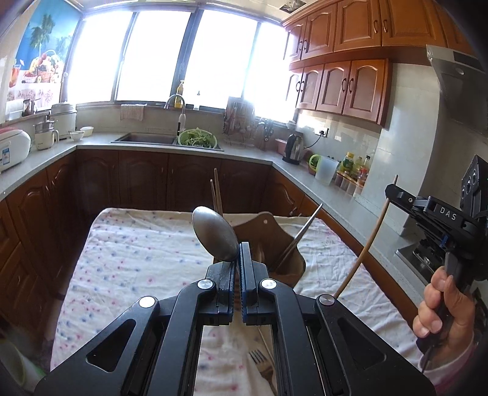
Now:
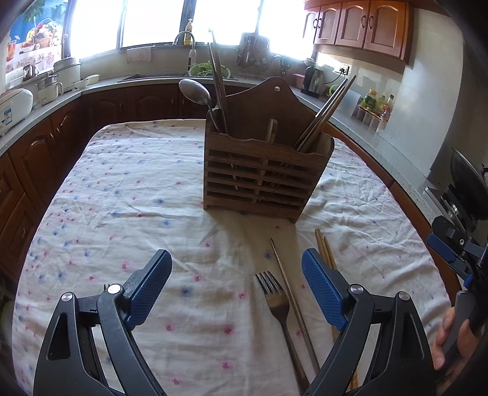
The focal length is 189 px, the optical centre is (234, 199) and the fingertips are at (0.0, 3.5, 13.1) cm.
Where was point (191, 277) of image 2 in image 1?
[205, 357]
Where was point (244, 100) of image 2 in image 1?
[239, 231]
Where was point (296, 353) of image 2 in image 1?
out of view
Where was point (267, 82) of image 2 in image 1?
[258, 216]
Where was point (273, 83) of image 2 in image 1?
[262, 218]
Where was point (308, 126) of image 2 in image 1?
[287, 247]
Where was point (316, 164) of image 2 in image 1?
[291, 281]
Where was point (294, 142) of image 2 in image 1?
[276, 258]
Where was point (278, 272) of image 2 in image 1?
[265, 349]
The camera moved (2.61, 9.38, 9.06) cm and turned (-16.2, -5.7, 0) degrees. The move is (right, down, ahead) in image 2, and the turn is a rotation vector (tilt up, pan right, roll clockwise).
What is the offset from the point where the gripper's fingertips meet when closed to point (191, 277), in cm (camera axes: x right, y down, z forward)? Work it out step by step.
Match in image 1: (205, 357)
Lens distortion: too large to triangulate
Estimated depth ≈ 19.0 cm
Right of the camera ≈ -4.7 cm
Down from the camera ≈ 8.5 cm
Offset = (right, down, depth) − fingertips = (-4.7, 8.5, 19.0) − (0.0, 3.5, 13.1) = (-4.7, 5.0, 5.9) cm
Would closing now pinch that exact spot? no
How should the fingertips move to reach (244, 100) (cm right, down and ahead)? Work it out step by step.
Match in image 1: (239, 231)
Lens distortion: too large to triangulate
Estimated depth ≈ 22.0 cm
Right of the camera ≈ 1.2 cm
Down from the camera ≈ -13.0 cm
Offset = (right, down, depth) − fingertips = (1.2, -13.0, 22.0) − (0.0, 3.5, 13.1) = (1.2, -16.5, 8.9) cm
Would closing now pinch that exact spot? no
